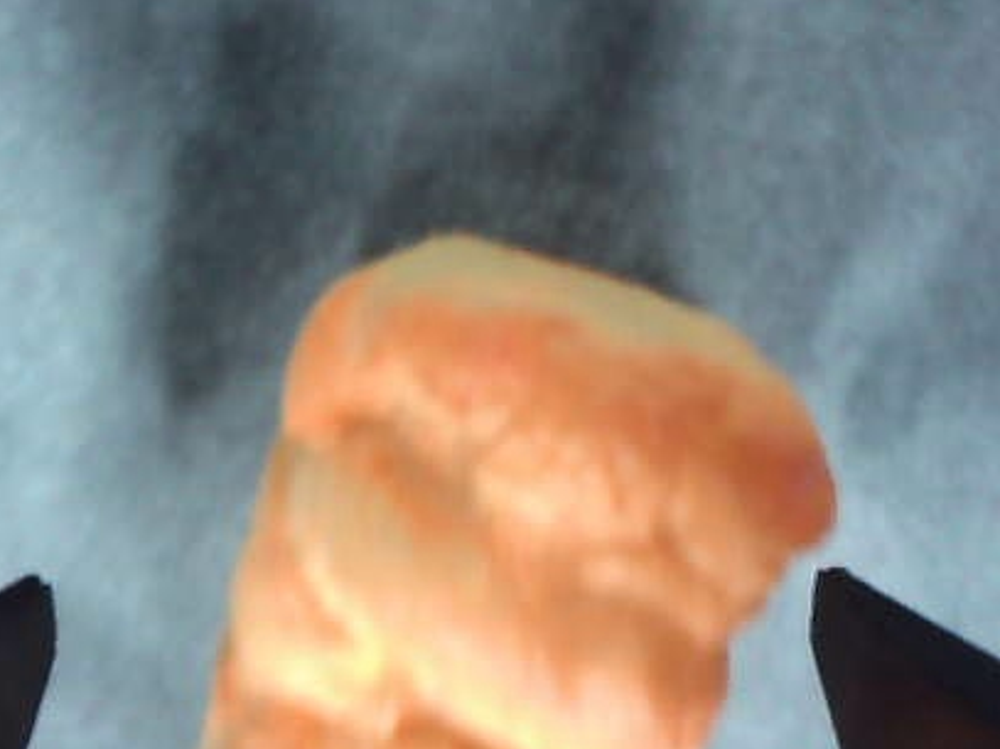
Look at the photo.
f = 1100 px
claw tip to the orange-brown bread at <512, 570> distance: 0.02 meters
